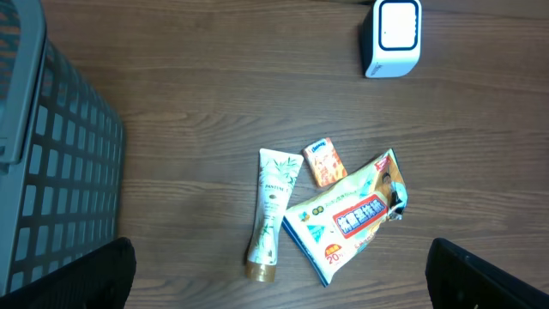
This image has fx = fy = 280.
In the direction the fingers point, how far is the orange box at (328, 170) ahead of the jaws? Approximately 35.1 cm
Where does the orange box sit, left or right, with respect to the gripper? Right
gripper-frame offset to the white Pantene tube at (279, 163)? Right: 0.6 cm; down: 15.2 cm; forward: 35.5 cm
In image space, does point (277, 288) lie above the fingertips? No
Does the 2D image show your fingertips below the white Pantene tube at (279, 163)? Yes
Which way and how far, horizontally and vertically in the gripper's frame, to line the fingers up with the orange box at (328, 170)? Right: 9.2 cm; down: 16.3 cm
